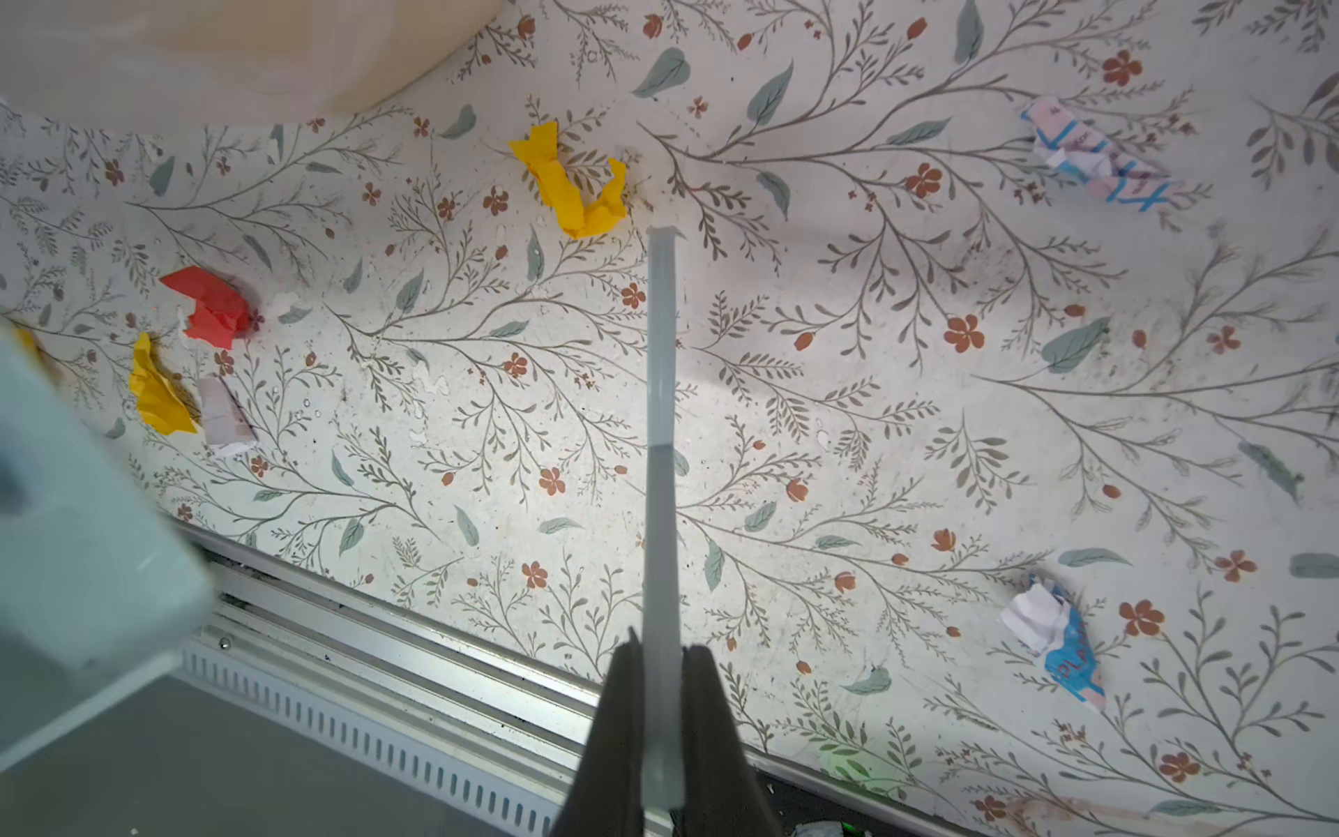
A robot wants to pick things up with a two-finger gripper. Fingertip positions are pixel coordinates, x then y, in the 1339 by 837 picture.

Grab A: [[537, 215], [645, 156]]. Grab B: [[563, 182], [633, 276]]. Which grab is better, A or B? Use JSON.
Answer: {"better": "A", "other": "finger_hits_object"}

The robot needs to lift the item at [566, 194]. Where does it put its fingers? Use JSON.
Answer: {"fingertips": [[540, 216], [625, 136]]}

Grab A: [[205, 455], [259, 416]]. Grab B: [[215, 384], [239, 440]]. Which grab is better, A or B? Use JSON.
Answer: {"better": "A", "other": "too_narrow"}

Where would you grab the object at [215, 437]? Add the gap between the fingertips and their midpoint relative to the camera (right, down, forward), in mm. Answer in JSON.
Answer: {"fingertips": [[210, 368], [244, 456]], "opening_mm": 67, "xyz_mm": [-334, 3, 357]}

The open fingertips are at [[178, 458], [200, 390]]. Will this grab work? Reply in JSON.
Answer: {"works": false, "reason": "slips"}

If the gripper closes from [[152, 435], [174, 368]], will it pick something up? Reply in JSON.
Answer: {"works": true}

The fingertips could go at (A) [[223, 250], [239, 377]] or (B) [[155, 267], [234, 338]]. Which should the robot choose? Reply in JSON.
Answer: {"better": "A", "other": "finger_hits_object"}

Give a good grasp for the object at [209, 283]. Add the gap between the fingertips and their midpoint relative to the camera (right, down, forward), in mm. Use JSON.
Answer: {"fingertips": [[218, 258], [224, 362]], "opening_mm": 71, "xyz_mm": [-327, -67, 344]}

